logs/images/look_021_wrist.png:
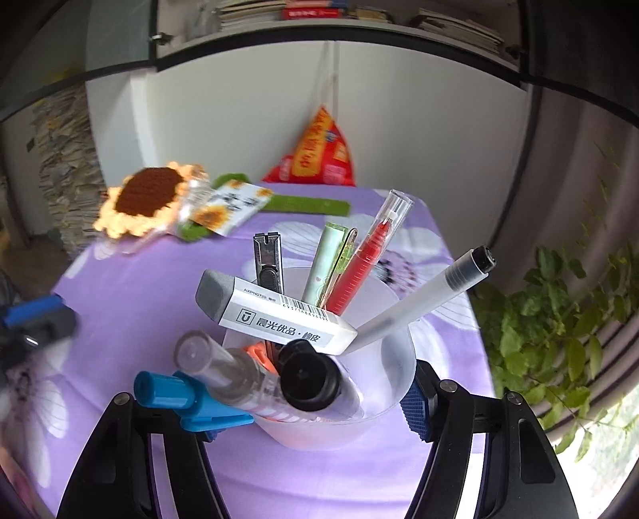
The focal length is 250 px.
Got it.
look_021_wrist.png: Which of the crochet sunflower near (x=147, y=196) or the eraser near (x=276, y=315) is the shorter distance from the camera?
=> the eraser
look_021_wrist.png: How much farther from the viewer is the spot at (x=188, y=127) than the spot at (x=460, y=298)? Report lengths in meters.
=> 0.288m
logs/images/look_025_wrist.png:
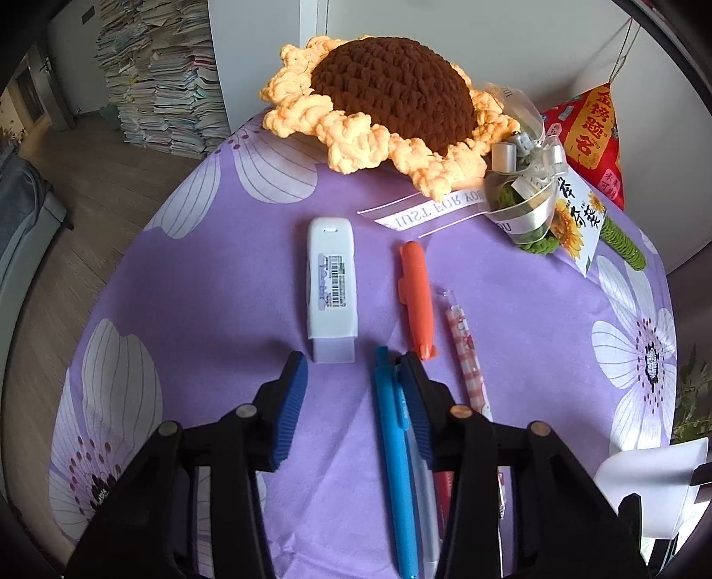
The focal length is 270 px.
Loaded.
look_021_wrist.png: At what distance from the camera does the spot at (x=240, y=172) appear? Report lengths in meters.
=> 0.602m
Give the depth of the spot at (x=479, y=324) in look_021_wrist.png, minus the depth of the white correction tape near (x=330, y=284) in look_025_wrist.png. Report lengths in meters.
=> 0.283m
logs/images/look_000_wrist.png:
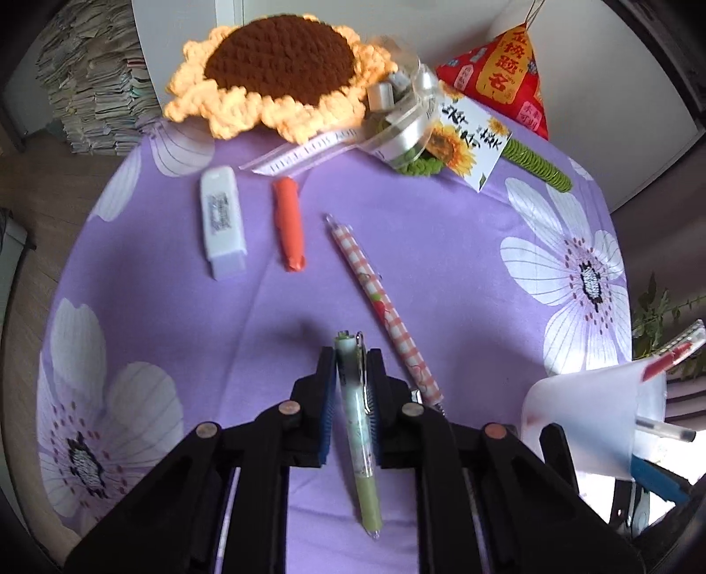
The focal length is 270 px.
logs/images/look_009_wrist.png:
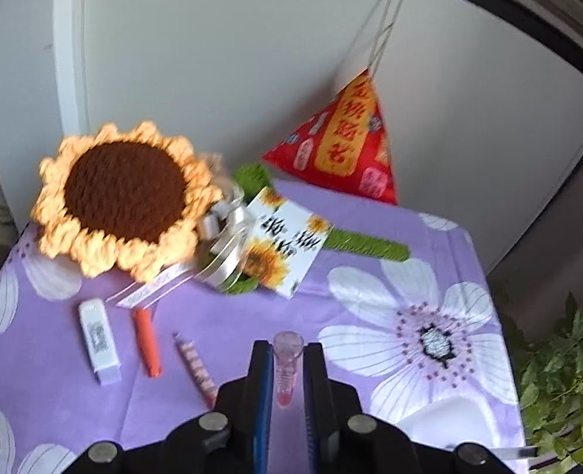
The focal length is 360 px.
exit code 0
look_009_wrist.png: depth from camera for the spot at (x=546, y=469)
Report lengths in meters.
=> 0.427m
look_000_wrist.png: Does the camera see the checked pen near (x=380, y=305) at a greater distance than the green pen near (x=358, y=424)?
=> yep
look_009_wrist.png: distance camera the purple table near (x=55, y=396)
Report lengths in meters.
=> 0.225m
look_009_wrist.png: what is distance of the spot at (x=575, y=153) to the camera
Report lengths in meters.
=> 0.606m
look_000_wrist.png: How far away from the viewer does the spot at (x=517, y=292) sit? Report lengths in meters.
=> 0.176m
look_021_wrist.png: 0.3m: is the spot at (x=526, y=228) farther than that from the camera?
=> yep
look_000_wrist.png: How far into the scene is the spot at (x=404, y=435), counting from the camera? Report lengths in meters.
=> 0.073m
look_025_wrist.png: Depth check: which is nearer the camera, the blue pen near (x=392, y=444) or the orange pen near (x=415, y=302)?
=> the blue pen
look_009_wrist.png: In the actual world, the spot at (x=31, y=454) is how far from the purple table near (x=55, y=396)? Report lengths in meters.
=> 0.056m
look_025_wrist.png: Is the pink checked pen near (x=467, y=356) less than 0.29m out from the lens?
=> yep
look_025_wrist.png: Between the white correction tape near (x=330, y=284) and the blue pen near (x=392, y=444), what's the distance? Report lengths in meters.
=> 0.080m
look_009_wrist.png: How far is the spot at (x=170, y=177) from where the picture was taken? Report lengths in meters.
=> 0.339m
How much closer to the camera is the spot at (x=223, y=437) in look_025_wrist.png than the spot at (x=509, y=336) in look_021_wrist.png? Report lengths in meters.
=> 0.220m
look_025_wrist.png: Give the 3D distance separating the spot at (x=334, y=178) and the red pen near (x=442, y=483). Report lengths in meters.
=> 0.194m
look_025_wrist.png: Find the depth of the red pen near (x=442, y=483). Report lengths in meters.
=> 0.103m
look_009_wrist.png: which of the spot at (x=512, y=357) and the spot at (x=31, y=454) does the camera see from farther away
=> the spot at (x=512, y=357)
